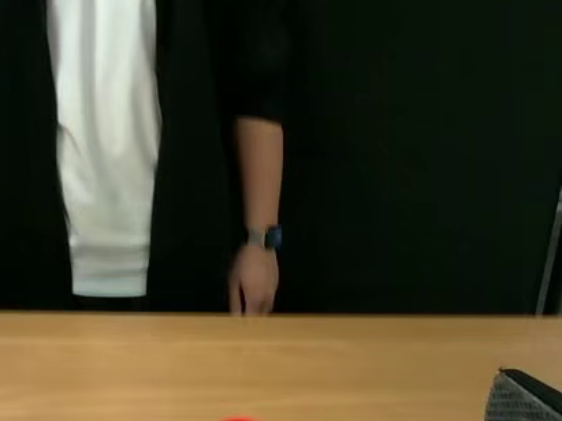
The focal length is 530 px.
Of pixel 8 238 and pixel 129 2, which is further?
pixel 8 238

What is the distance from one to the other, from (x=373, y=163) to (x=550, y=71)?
0.938 ft

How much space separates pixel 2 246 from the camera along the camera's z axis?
0.723 metres

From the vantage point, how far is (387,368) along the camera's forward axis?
63.2 centimetres

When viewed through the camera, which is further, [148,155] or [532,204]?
[532,204]

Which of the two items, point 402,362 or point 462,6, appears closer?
point 402,362

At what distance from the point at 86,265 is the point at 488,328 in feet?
1.816

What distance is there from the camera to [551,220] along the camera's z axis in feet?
2.979

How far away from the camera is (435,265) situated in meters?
0.918

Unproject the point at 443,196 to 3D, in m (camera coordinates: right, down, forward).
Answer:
(0.256, -0.023, 0.872)

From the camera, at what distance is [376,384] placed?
0.606 m

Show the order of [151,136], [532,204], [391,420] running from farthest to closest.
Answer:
[532,204], [151,136], [391,420]

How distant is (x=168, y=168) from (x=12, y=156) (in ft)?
0.691

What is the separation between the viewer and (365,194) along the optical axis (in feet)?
2.822

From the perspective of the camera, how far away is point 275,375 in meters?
0.612

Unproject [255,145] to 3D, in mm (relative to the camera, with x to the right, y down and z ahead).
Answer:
(-36, -86, 706)

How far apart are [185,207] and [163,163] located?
0.068 meters

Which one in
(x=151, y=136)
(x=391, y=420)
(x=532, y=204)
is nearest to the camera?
(x=391, y=420)

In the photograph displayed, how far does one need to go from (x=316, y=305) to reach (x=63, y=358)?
44.2cm

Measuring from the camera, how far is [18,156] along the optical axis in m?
0.678

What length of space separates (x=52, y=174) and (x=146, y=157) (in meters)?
0.131

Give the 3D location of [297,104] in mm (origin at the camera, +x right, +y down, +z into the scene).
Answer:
(23, -159, 800)

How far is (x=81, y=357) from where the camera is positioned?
2.043 ft
